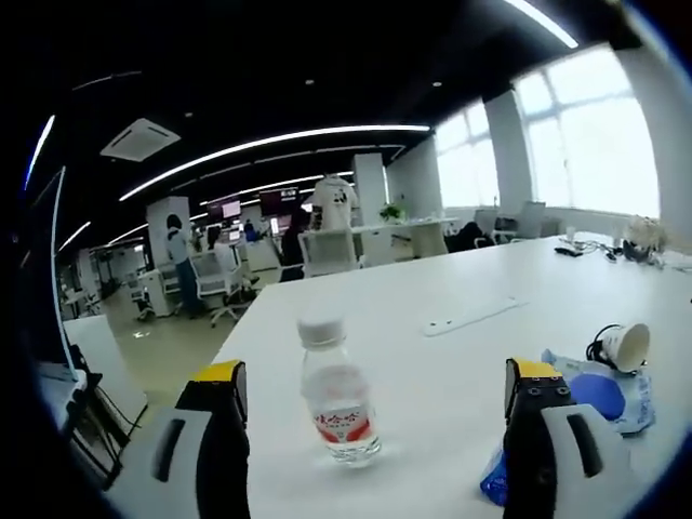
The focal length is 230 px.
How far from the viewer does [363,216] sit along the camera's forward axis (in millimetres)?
5779

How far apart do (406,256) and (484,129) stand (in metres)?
2.898

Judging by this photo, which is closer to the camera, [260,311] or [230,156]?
[260,311]

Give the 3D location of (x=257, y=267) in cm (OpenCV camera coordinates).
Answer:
(-241.4, 1.7, 454.5)

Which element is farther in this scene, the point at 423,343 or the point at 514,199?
the point at 514,199

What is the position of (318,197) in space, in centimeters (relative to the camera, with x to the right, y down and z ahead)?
(-57.3, -78.2, 245.1)

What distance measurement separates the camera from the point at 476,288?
609 mm

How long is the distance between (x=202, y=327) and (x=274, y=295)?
2.323m

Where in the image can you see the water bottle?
(336, 400)

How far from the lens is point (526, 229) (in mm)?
1845

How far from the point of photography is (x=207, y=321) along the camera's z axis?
236.4 cm

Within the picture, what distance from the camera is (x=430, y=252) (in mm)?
3697

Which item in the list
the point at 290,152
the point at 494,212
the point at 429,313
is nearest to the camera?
the point at 429,313

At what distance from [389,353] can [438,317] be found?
15.9 centimetres

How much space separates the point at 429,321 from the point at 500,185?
315.2cm

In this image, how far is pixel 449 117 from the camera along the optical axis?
3.502 m

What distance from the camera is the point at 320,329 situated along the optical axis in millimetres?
144

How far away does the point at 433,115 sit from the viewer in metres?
3.726
